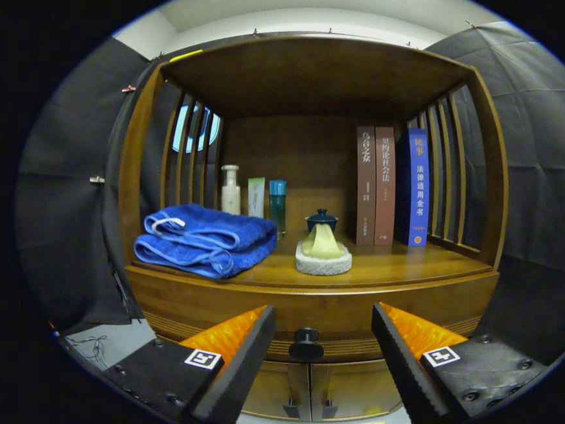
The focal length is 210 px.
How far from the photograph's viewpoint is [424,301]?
0.589ft

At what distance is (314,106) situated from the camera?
464mm

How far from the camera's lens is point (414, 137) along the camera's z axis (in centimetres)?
32.8

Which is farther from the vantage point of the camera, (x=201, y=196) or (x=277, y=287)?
(x=201, y=196)

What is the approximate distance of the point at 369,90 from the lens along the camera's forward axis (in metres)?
0.346

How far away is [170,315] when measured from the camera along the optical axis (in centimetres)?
22.9

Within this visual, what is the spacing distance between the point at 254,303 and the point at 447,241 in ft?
1.151

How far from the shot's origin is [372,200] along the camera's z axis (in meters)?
0.367

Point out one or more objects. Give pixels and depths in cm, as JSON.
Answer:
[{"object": "countertop", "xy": [409, 266], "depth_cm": 23.9}, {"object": "shut wooden drawer", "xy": [319, 312], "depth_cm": 20.1}, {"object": "stone stand", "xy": [323, 265], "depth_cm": 23.3}]

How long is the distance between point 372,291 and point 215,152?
21.01 inches

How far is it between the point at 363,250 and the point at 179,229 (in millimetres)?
293

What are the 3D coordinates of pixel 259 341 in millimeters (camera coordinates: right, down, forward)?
(-18, 84, 101)

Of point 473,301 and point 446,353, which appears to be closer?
point 446,353

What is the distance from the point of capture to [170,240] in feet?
0.822

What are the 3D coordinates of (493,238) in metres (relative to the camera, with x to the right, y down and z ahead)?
(0.281, 0.038, 0.178)

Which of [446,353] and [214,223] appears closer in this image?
[446,353]

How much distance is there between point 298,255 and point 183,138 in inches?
13.47

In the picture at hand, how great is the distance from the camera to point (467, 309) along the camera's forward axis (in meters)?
0.167
